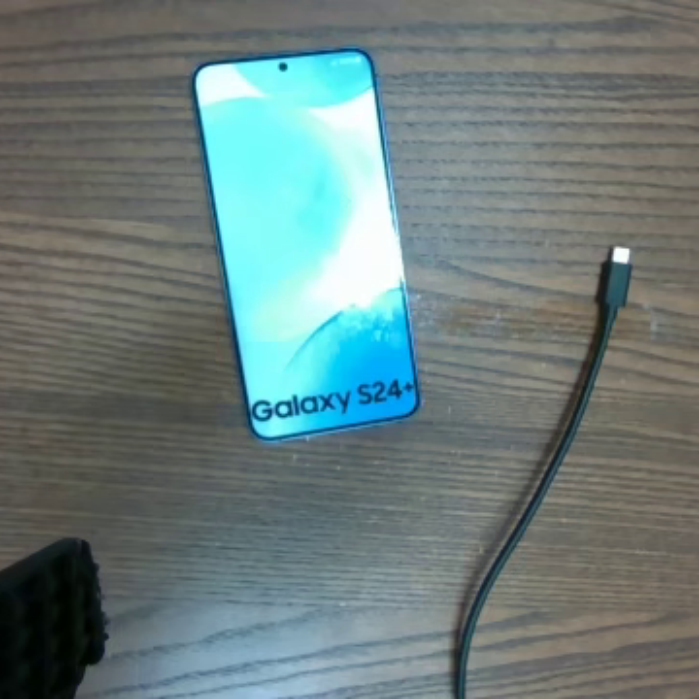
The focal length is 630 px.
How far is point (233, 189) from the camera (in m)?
0.257
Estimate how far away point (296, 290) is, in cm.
26.5
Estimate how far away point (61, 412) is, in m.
0.263
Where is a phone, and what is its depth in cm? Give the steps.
Position in the image: (288, 107)
Edge pixels: (279, 58), (339, 427)
Size in pixels = sqrt((339 - 279)^2 + (427 - 58)^2) = 374 px
True size ≈ 15.5 cm
Distance from the camera = focal length * true size / size in pixels = 630 * 15.5 / 374 = 26.1 cm
